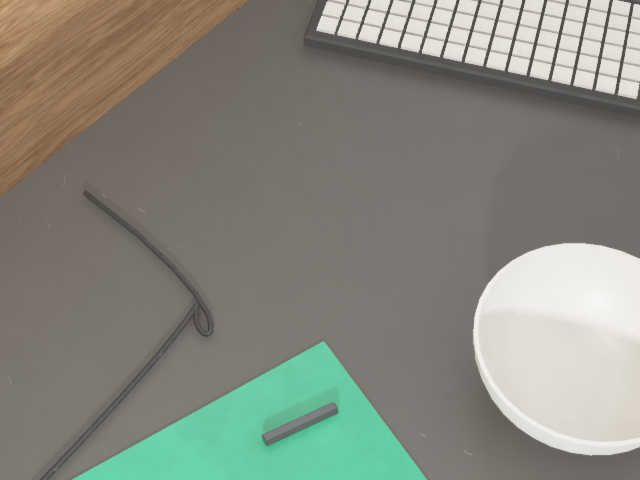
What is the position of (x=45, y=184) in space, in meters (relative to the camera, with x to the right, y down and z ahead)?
(-0.223, -0.045, 1.006)

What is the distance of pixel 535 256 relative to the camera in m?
0.90

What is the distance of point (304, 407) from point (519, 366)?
0.16 metres

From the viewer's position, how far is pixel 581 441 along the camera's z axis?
0.81 metres

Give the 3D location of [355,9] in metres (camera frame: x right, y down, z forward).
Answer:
(0.032, -0.205, 1.105)

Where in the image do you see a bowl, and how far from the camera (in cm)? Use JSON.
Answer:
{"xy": [565, 346], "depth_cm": 92.6}

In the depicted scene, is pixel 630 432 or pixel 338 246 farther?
pixel 338 246

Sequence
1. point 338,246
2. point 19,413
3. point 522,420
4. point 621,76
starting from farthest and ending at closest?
1. point 621,76
2. point 338,246
3. point 19,413
4. point 522,420

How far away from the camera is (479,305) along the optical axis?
0.87 meters

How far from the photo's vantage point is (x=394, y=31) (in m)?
1.09

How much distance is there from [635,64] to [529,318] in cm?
28.4

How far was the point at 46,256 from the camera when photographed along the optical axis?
0.97 metres

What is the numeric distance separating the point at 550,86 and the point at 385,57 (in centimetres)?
14.4

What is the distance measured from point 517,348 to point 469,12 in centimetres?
34.0

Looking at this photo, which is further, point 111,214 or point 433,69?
point 433,69

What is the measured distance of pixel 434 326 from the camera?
93.8cm

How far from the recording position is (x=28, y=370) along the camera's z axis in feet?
2.98

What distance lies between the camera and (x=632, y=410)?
2.927 feet
